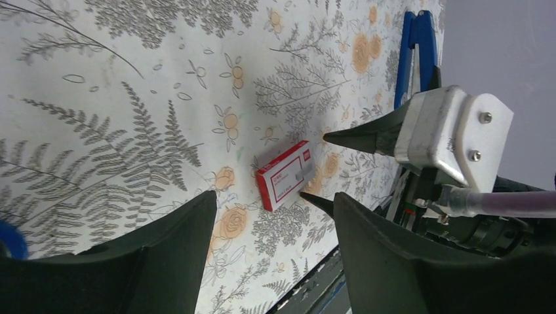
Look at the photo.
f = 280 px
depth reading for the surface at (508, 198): 10.7 cm
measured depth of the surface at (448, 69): 64.8 cm
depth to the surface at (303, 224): 30.4 cm
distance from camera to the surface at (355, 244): 10.7 cm
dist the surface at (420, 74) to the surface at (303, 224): 29.1 cm
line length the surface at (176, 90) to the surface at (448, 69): 67.8 cm
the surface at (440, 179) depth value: 13.1 cm
